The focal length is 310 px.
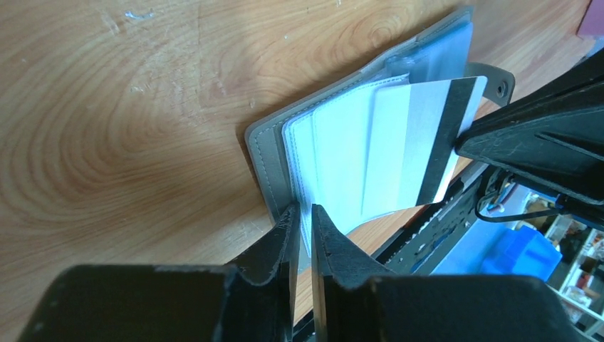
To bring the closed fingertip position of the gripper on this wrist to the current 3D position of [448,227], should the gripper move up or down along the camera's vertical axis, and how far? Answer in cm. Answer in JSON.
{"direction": "down", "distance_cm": 4.7}

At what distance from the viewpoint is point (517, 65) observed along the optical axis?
0.294 metres

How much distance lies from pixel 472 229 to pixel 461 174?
0.520 feet

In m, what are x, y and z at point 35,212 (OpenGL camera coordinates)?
(-0.073, -0.010, -0.082)

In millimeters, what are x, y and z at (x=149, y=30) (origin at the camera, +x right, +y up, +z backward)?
(-43, 39, -82)

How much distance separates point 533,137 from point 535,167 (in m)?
0.023

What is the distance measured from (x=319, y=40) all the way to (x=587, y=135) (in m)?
0.137

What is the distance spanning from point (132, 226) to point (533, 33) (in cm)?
35.9

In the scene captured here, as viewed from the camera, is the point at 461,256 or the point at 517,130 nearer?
the point at 517,130

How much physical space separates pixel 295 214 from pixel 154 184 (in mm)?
55

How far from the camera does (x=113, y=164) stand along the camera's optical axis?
90 millimetres

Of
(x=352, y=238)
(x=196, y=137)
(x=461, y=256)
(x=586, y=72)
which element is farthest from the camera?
(x=461, y=256)

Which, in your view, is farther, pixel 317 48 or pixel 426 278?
pixel 317 48

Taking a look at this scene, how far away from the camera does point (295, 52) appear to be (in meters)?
0.117

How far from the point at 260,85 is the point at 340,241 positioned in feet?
0.204

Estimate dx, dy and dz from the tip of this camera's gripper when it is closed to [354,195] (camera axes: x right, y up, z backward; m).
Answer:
(0.027, 0.006, -0.020)

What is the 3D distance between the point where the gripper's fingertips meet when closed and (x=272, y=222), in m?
0.017

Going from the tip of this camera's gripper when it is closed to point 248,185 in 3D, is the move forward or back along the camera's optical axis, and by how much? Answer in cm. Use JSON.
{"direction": "back", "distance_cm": 2.0}

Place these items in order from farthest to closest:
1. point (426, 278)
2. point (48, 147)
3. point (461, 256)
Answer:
point (461, 256) > point (48, 147) > point (426, 278)

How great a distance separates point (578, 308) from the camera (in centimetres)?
361.1

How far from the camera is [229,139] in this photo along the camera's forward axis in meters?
0.113

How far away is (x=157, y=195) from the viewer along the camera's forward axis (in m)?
0.103

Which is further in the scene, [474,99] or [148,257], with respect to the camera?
[474,99]

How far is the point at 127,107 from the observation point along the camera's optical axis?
8.6 centimetres

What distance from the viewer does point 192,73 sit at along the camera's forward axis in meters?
0.094

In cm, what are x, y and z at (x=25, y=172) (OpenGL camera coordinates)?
(-7.1, 0.1, -7.7)

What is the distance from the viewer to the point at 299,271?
178 millimetres
